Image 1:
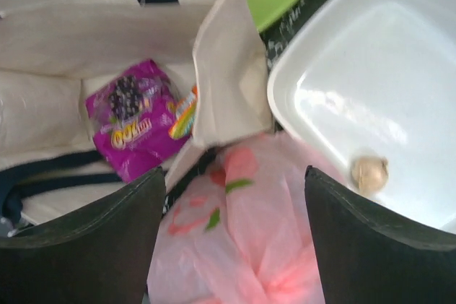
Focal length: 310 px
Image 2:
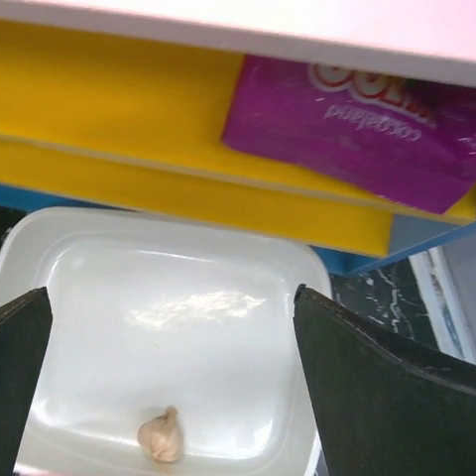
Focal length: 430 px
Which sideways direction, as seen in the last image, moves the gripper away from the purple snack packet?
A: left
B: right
A
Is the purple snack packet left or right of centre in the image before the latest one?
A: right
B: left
B
